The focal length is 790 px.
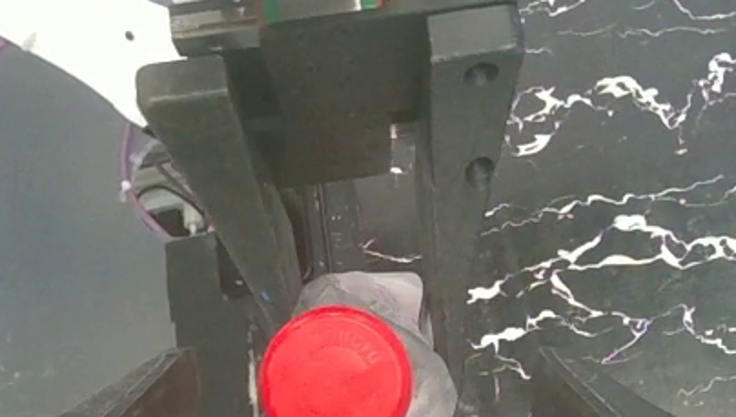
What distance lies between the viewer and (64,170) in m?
0.66

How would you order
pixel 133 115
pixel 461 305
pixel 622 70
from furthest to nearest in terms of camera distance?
pixel 622 70
pixel 133 115
pixel 461 305

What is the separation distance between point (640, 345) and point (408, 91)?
0.35 metres

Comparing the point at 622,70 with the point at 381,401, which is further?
the point at 622,70

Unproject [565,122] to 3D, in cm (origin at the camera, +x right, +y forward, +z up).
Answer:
(14.3, 57.6, 6.1)

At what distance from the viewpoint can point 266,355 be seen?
0.16 meters

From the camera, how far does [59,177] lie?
659 mm

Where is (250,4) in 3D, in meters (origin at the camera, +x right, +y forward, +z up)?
(-0.028, 0.191, 0.048)

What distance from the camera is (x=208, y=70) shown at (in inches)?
7.21

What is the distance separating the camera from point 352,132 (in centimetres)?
23.8

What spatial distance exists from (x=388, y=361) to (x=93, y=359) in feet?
1.60

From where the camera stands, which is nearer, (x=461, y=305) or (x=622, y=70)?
(x=461, y=305)

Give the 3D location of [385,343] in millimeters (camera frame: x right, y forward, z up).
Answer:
(3, 157, -27)

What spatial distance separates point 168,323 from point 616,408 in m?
0.52

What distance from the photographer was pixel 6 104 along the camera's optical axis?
703 millimetres

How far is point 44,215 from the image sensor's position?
25.54 inches

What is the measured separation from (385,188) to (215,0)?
1.310 ft

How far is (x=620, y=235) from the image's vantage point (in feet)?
1.76

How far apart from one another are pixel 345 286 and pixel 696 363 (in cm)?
34.2

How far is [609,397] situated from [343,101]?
0.13 m

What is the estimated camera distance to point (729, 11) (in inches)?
22.87

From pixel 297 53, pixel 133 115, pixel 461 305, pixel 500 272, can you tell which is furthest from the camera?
pixel 500 272

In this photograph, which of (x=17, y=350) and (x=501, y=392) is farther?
(x=17, y=350)
